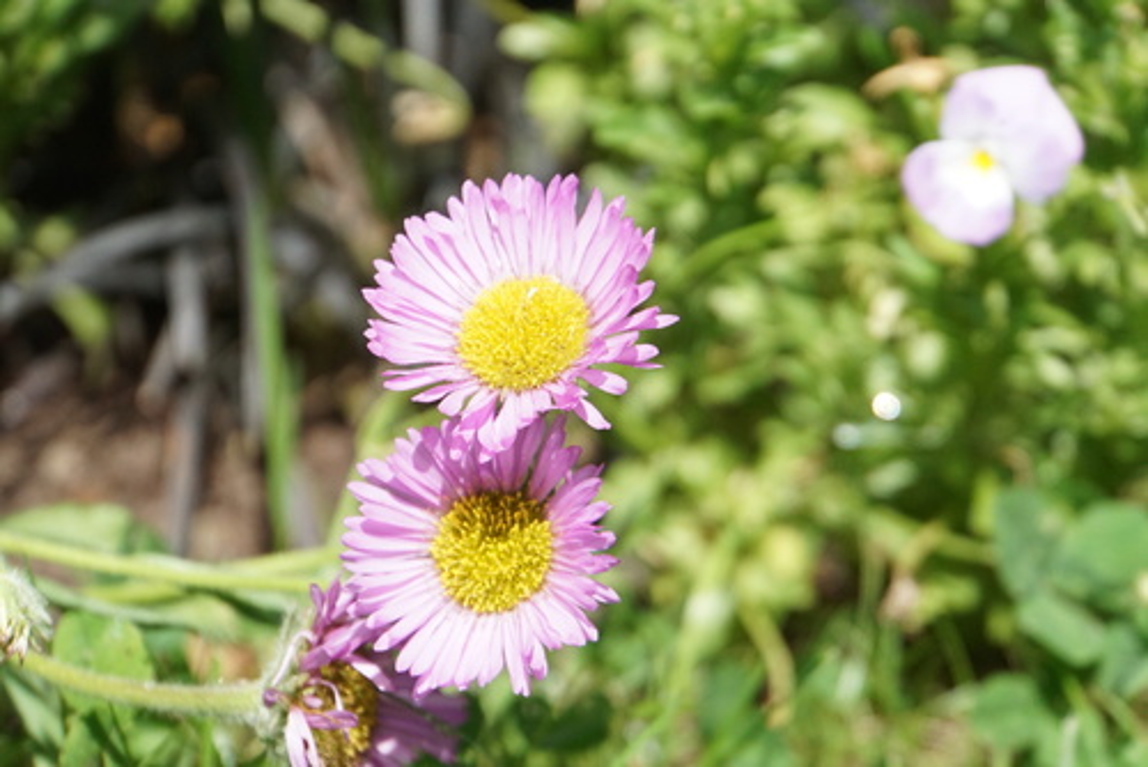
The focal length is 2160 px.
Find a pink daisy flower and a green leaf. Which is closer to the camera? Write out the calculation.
Pink daisy flower: pixel (515, 304), depth: about 24.6 cm
Green leaf: pixel (1025, 540), depth: about 30.9 cm
Compare the depths: 24.6 < 30.9
Answer: pink daisy flower
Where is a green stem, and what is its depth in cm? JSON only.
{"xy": [152, 692], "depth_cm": 24.3}
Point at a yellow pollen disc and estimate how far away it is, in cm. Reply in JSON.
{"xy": [524, 334], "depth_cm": 24.0}
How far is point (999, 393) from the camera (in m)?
0.33
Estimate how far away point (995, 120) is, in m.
0.29
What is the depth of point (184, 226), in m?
0.36
